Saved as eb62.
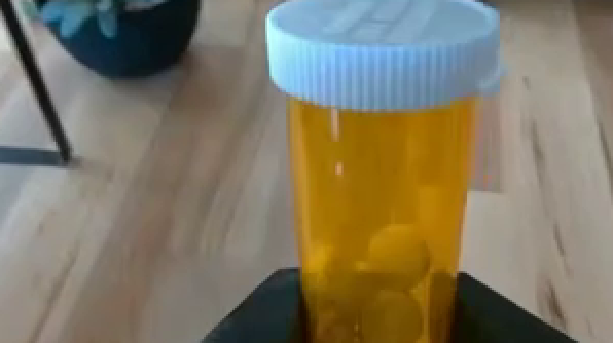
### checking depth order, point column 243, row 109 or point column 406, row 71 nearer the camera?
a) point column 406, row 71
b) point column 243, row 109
a

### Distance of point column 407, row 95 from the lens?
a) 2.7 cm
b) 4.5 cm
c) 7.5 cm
c

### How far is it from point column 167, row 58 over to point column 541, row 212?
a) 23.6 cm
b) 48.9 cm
a

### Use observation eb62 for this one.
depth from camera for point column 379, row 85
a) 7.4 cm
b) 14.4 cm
a

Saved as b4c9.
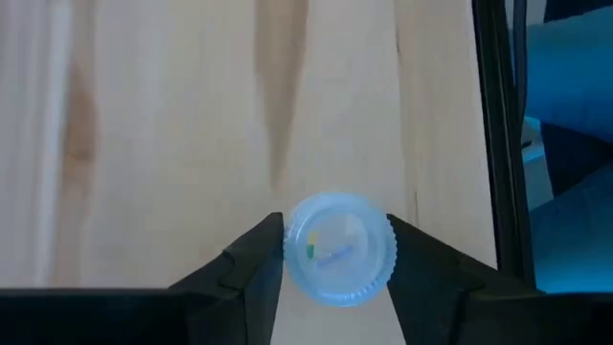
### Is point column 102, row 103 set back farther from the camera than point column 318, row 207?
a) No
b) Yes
b

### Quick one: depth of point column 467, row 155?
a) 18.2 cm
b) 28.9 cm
a

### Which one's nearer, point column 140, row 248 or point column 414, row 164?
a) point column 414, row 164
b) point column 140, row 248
b

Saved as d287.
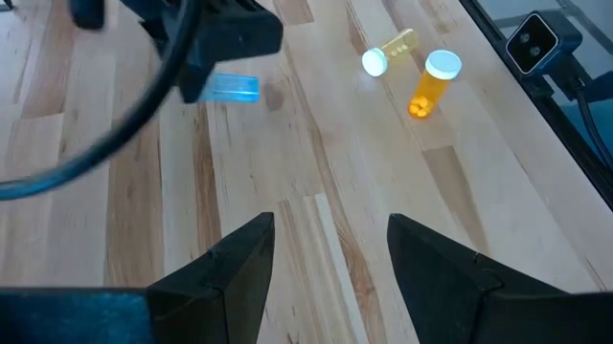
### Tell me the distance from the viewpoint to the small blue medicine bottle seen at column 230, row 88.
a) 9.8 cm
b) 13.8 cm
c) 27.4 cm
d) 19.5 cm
c

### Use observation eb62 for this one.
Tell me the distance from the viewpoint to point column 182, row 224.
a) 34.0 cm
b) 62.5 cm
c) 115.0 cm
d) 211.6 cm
a

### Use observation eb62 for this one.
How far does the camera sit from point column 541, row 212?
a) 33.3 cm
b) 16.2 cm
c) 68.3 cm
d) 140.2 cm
a

